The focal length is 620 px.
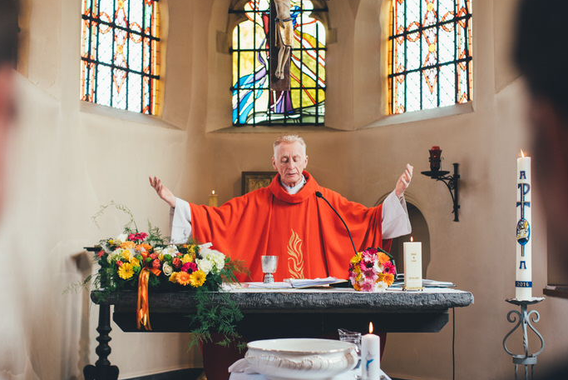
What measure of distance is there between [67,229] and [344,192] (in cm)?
314

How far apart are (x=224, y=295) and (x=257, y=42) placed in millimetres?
5309

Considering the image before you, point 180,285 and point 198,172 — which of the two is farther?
point 198,172

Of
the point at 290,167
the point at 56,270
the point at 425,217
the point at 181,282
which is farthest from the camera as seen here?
the point at 425,217

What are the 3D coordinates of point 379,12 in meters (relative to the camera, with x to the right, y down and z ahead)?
(1.15, -2.12, 7.52)

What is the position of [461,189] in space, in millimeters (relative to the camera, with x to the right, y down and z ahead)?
(1810, -3, 6383)

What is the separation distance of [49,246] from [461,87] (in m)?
4.51

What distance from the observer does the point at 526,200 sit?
3.55 metres

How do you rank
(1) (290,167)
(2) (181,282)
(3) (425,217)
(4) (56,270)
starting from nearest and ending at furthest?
(2) (181,282) < (1) (290,167) < (4) (56,270) < (3) (425,217)

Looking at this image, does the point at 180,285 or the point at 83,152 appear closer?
the point at 180,285

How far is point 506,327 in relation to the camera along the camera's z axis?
580 cm

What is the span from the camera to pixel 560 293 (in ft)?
16.1

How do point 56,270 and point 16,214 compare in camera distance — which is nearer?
point 16,214

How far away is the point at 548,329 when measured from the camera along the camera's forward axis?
5.15 metres

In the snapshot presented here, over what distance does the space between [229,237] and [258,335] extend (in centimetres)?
139

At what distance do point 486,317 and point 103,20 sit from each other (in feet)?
16.6

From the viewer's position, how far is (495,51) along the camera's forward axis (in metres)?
6.16

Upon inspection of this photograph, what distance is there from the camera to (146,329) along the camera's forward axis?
319 centimetres

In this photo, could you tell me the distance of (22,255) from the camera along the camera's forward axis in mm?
4933

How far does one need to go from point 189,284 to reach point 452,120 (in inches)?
166

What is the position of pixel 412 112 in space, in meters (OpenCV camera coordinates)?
(1.45, -0.86, 7.03)

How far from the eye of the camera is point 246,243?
4.69 m

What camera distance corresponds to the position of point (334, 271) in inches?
190
